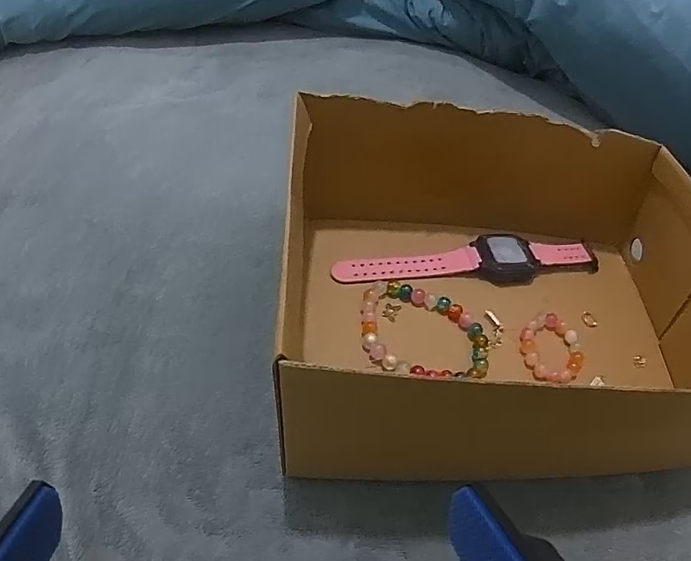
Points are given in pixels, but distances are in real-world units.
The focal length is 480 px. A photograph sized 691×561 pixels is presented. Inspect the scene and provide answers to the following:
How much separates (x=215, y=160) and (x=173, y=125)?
94mm

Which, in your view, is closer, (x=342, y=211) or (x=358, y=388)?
(x=358, y=388)

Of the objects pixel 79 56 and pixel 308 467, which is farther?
pixel 79 56

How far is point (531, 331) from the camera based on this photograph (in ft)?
1.033

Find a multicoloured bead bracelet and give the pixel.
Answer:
(375, 332)

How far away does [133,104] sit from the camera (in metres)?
0.519

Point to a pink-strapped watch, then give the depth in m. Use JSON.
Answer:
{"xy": [464, 260], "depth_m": 0.354}

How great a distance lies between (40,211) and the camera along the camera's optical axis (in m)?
0.380

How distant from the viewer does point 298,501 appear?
237 millimetres

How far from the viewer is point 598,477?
25.4cm

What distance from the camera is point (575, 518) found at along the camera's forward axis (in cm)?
23.7

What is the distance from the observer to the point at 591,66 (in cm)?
49.5

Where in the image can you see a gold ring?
(591, 321)

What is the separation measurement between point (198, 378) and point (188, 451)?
0.160ft

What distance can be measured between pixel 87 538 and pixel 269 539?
4.09 inches

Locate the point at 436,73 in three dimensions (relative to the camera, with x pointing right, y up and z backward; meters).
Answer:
(0.132, 0.282, -0.608)

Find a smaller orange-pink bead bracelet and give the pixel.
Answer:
(535,367)

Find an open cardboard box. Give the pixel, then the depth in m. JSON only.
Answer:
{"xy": [523, 426], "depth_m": 0.195}

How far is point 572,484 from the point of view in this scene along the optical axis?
251 mm

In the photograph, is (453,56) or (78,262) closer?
(78,262)

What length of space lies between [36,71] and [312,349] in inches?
26.74

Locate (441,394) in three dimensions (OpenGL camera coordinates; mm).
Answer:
(36, -41, -173)
